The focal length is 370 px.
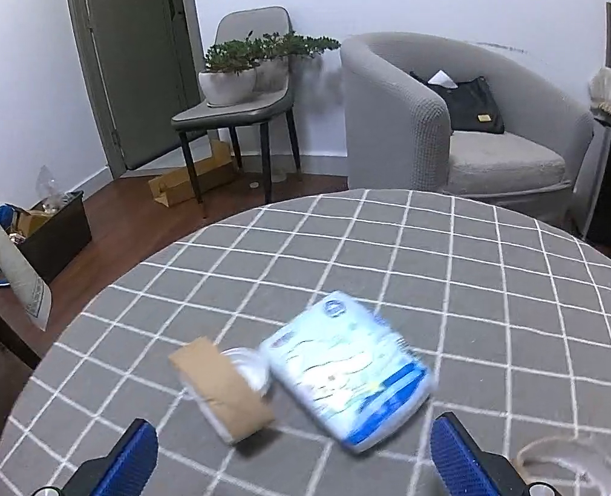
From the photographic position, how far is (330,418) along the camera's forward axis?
0.14 metres

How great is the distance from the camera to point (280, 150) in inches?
67.52

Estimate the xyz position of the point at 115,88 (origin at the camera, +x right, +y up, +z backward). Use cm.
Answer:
(-117.8, 107.7, -201.0)

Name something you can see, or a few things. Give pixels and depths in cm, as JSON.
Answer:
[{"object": "blue-white tissue pack", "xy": [352, 368], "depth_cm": 16.3}, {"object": "potted plant", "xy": [238, 88], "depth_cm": 128.9}, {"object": "smaller tape roll", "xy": [570, 459], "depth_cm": 12.0}, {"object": "grey armchair", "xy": [445, 124], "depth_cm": 73.4}, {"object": "grey checked cloth", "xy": [505, 300], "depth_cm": 21.5}]

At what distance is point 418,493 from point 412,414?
0.119ft

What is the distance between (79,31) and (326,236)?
7.718ft

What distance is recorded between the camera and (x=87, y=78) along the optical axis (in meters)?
1.82

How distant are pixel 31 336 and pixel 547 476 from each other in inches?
53.58

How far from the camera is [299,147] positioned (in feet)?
5.60

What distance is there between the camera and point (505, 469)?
7.2 cm

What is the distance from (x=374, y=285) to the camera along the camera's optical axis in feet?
0.78

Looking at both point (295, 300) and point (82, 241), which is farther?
point (82, 241)

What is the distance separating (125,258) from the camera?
4.293 feet

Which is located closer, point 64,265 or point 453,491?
point 453,491

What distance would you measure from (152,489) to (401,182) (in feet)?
2.81

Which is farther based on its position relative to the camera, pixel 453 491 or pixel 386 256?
pixel 386 256

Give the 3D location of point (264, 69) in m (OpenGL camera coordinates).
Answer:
(-0.153, 0.713, -1.342)

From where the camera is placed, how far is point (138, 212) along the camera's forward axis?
1648 mm
